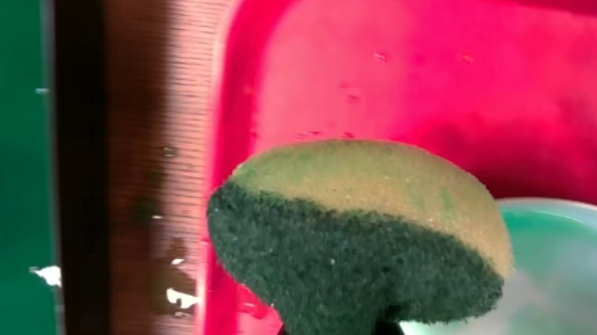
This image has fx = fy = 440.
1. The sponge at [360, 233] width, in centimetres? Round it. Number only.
5
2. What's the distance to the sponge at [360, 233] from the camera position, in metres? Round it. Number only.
0.07
